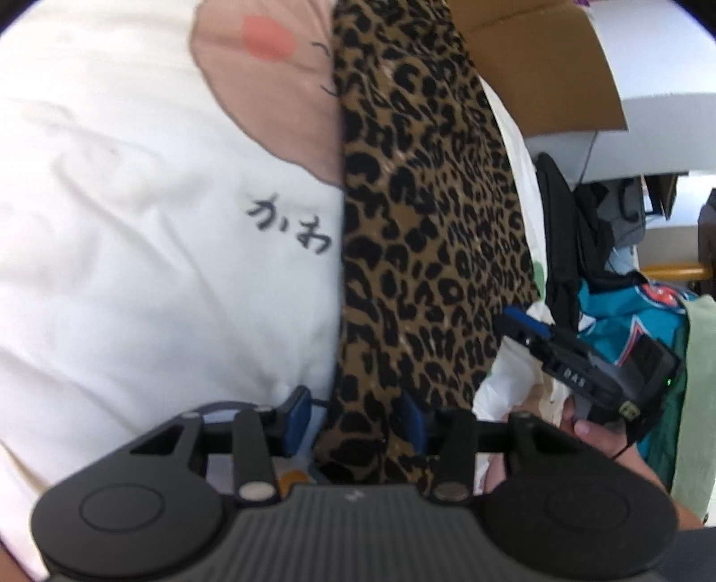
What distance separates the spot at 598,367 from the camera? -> Roughly 264mm from the viewpoint.
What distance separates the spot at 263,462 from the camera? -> Roughly 75mm from the viewpoint.
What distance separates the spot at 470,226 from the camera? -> Roughly 267mm from the viewpoint.
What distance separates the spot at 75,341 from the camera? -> Roughly 89mm from the viewpoint.
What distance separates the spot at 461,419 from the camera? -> Roughly 99mm from the viewpoint.
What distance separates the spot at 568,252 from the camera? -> Roughly 484mm from the viewpoint.
